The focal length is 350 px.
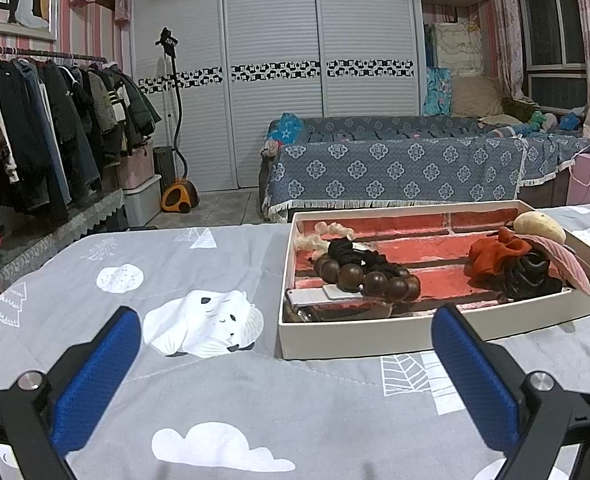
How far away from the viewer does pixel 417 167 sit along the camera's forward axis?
4.923 ft

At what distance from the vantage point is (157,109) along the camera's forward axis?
3.203 metres

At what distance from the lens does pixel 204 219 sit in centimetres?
285.3

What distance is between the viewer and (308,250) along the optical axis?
39.4 centimetres

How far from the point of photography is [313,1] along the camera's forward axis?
286.4cm

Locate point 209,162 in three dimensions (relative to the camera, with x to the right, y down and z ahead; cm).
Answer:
(-86.7, -77.4, 344.4)

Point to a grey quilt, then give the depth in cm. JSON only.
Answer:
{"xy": [260, 406], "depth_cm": 21.2}

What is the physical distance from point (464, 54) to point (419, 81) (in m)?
0.687

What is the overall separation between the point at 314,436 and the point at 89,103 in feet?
6.510

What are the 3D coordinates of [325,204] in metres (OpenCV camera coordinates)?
(0.136, -0.156, 1.538)

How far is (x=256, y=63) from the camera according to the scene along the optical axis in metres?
3.110

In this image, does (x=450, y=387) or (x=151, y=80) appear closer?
(x=450, y=387)

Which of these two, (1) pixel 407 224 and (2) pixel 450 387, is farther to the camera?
(1) pixel 407 224

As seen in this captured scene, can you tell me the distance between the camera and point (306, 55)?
3093 millimetres

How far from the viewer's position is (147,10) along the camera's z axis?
2.801 m

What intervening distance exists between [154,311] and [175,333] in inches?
1.76

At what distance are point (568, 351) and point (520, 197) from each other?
67.07 inches

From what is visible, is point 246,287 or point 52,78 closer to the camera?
point 246,287
